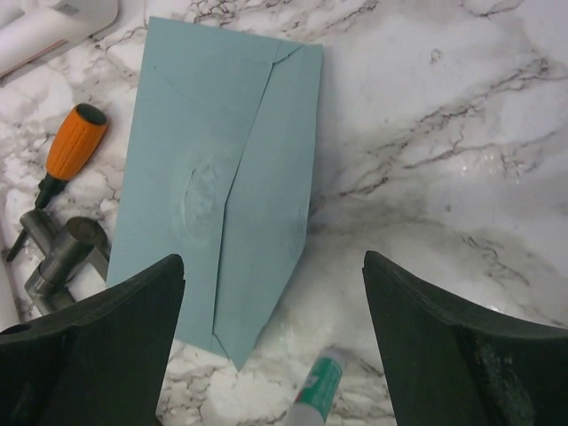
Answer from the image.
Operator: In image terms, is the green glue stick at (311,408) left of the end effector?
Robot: Nope
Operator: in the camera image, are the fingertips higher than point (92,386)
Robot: Yep
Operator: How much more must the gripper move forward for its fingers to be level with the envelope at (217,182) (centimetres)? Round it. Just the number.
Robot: 9
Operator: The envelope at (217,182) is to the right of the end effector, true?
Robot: Nope
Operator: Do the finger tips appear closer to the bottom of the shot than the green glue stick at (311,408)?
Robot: Nope
